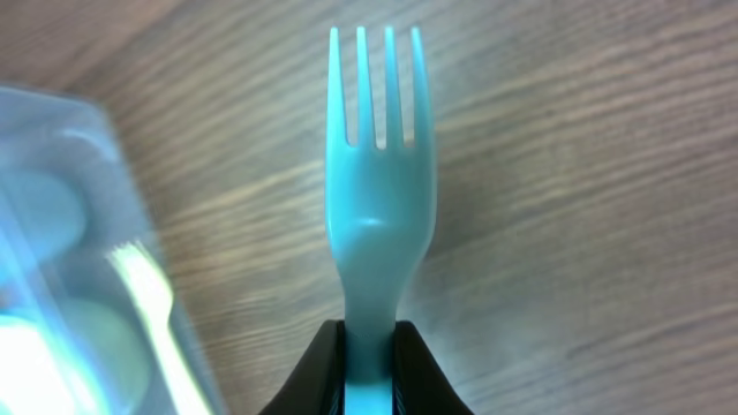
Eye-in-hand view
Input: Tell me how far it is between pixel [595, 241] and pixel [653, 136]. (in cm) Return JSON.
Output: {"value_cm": 6.5}
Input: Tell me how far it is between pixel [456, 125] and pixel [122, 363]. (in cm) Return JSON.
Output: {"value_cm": 26.8}
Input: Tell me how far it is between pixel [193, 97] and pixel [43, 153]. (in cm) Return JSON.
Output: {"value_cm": 11.1}
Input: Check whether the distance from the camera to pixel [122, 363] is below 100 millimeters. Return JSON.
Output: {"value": false}
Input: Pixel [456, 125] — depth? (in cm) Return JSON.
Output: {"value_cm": 21.4}
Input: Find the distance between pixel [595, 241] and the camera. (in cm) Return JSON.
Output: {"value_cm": 21.7}
